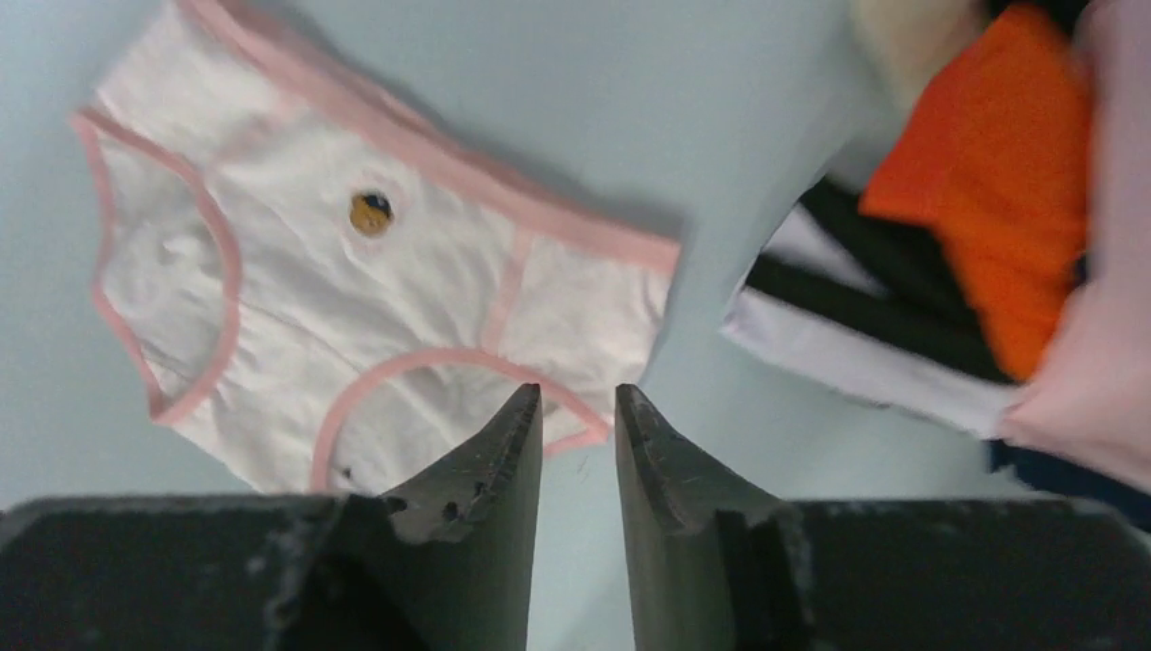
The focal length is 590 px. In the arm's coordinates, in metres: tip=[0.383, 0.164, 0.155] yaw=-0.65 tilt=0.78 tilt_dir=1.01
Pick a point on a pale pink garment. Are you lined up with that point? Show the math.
Pale pink garment: pixel (1081, 414)
Spot straight below the gripper: (604, 333)
Error right in the image ~ 0.180 m
Error up in the image ~ -0.022 m
Image right, in the arm's axes = (cos(yaw), sin(yaw)) = (cos(-0.65), sin(-0.65)) = (0.796, -0.605)
Image up, in the arm's axes = (-sin(yaw), cos(yaw)) = (0.605, 0.796)
Move = error right * image right + error up * image up = 0.180 * (0.796, -0.605) + (-0.022) * (0.605, 0.796) = (0.130, -0.126) m
Goal = tip + move = (0.383, 0.164) + (0.130, -0.126) = (0.513, 0.038) m
Distance to move = sqrt(0.130**2 + (-0.126)**2) = 0.181 m
Lined up (within 0.02 m)? 0.181 >= 0.02, so no
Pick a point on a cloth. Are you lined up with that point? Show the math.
Cloth: pixel (349, 281)
Spot straight below the gripper: (604, 333)
Error right in the image ~ -0.130 m
Error up in the image ~ 0.026 m
Image right, in the arm's axes = (cos(yaw), sin(yaw)) = (cos(-0.65), sin(-0.65)) = (0.796, -0.605)
Image up, in the arm's axes = (-sin(yaw), cos(yaw)) = (0.605, 0.796)
Move = error right * image right + error up * image up = -0.130 * (0.796, -0.605) + 0.026 * (0.605, 0.796) = (-0.088, 0.099) m
Goal = tip + move = (0.383, 0.164) + (-0.088, 0.099) = (0.295, 0.263) m
Distance to move = sqrt((-0.088)**2 + 0.099**2) = 0.132 m
Lined up (within 0.02 m)? 0.132 >= 0.02, so no
